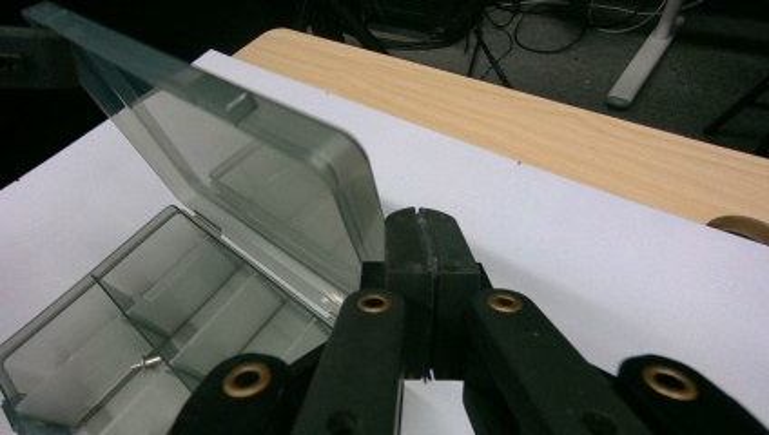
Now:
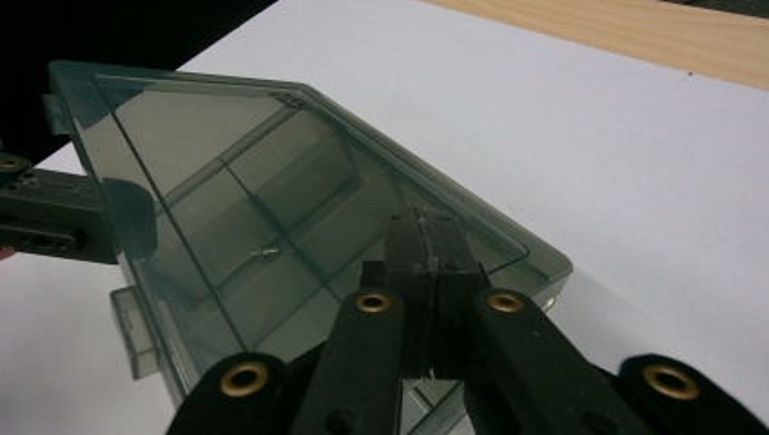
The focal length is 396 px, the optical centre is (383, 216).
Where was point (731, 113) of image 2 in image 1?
[546, 200]
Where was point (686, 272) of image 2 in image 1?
hidden
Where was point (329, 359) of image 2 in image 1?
on the gripper
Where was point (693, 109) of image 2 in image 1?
[520, 197]
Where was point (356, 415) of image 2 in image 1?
on the gripper
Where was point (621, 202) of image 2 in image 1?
hidden
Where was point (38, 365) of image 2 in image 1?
out of view
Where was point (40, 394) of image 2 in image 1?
out of view
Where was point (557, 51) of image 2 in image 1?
[418, 139]
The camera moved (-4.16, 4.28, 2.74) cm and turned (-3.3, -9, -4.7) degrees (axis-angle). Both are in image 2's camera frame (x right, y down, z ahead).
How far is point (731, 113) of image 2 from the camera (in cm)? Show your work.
Same point in image 1: (546, 200)
Lens distortion: small
Corrected for the turn = (546, 200) rotated by (3.3, 9, 4.7) degrees = (627, 192)
Disparity in x = 627 − 731 = -104 px
Pixels from centre = 627 − 383 = 244 px
Depth = (focal length × move right − pixels from centre × move ahead) ÷ disparity = (396 × (-4.16) − 244 × 2.74) ÷ (-104) = (-1647.36 − 668.56) ÷ (-104) = -2315.92 ÷ (-104) = 22.3 cm
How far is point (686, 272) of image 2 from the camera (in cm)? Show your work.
Same point in image 1: hidden, so can't triangulate
Depth ≈ 17.7 cm
